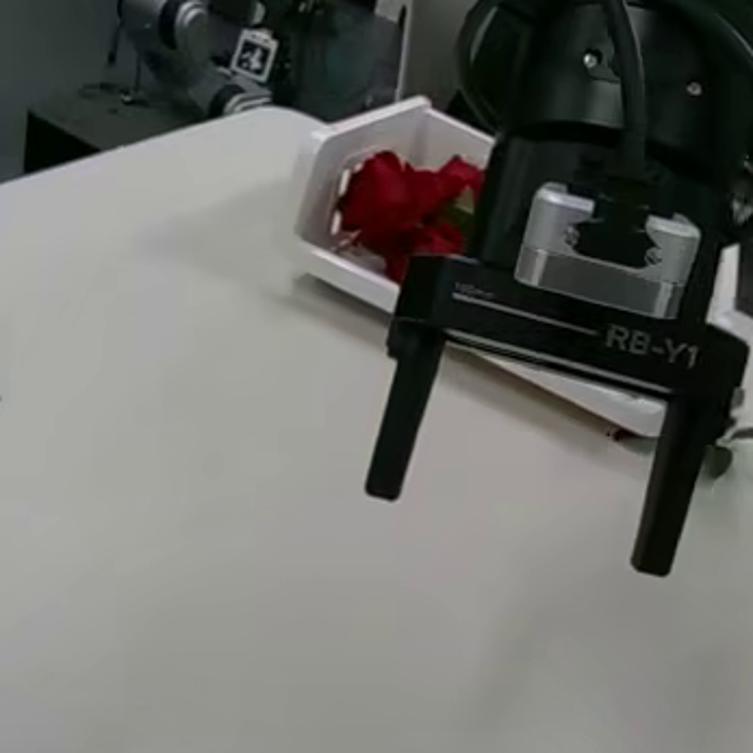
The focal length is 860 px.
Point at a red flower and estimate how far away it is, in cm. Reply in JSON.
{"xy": [391, 209], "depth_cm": 71.3}
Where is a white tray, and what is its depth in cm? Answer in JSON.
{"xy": [326, 161], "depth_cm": 69.6}
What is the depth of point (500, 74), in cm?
30.8
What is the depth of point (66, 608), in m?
0.39
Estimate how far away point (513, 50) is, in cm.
30.4
